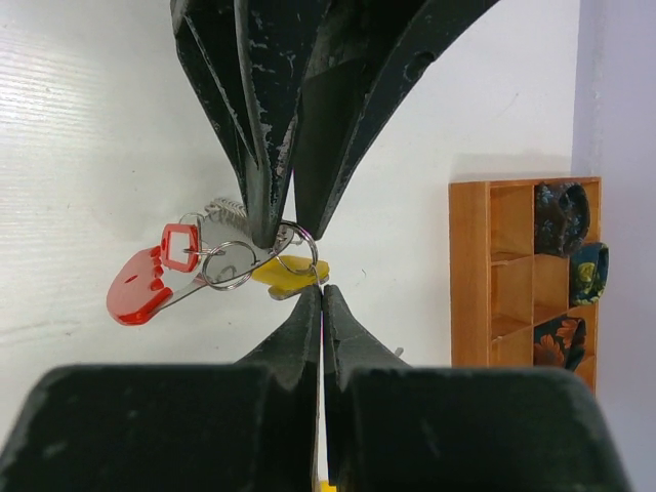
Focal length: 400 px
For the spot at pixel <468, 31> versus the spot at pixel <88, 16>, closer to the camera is the spot at pixel <88, 16>.
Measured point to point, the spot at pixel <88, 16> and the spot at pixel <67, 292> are 17.2 cm apart.
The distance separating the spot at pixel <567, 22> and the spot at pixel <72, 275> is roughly 66.1 cm.
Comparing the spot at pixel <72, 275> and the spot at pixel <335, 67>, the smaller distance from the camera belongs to the spot at pixel <335, 67>.
